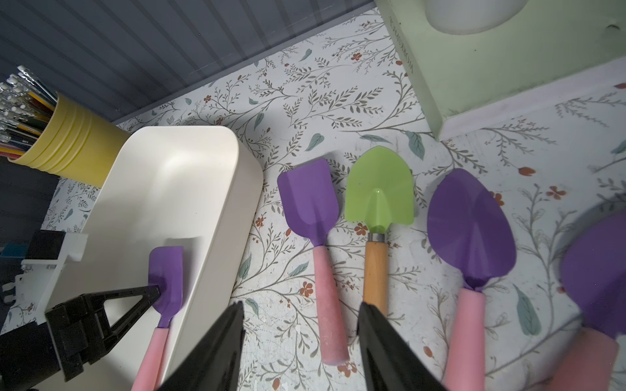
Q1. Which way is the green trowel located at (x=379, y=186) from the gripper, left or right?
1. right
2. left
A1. 1. right

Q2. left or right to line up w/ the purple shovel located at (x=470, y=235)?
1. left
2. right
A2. 2. right

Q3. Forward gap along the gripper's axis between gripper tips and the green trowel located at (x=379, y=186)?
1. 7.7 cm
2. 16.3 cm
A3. 2. 16.3 cm

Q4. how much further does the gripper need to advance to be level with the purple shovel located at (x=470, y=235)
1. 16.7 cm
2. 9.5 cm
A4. 2. 9.5 cm

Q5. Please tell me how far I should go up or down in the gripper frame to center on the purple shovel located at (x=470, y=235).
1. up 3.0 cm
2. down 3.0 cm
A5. 2. down 3.0 cm

